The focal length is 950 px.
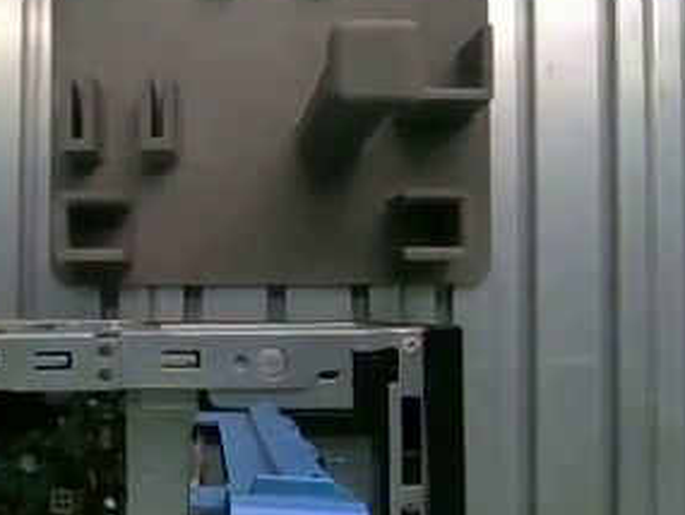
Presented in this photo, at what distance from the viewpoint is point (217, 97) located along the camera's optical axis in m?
0.448

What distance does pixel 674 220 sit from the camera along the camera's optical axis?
1.571ft

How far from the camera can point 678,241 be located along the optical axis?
0.478 metres

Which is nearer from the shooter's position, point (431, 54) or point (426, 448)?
point (426, 448)

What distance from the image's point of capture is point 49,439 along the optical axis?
0.417 metres

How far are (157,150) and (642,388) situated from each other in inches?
10.06

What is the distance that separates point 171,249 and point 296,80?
0.324ft

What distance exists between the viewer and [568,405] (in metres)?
0.467

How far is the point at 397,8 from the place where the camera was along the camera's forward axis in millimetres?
461

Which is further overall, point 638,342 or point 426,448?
point 638,342

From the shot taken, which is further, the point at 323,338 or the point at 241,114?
the point at 241,114

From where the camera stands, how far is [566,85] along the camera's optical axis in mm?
477

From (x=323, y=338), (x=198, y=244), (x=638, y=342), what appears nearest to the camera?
(x=323, y=338)

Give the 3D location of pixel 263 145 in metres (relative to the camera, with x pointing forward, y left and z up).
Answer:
(0.449, 0.038, 0.052)

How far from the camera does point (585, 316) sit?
1.544 ft

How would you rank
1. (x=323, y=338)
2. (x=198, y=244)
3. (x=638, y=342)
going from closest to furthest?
(x=323, y=338), (x=198, y=244), (x=638, y=342)

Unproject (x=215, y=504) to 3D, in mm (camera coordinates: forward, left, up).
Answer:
(126, 17, -33)

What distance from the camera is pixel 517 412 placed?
464 millimetres

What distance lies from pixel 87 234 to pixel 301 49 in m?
0.133

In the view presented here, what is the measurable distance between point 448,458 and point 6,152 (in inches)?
10.63

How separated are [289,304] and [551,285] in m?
0.126

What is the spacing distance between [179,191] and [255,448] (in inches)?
12.12

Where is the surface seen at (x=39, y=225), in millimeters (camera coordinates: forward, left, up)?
(441, 145, 16)
